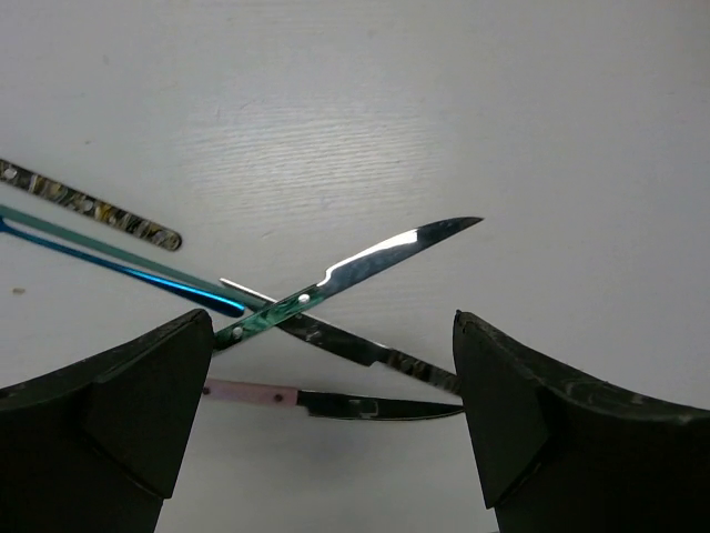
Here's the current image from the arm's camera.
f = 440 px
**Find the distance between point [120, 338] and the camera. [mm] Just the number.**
275

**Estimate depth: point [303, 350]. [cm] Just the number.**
28.7

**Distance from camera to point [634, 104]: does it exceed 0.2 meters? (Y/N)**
Y

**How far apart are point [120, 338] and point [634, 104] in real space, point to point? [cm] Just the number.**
38.2

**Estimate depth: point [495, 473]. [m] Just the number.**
0.107

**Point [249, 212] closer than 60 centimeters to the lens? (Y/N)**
Y

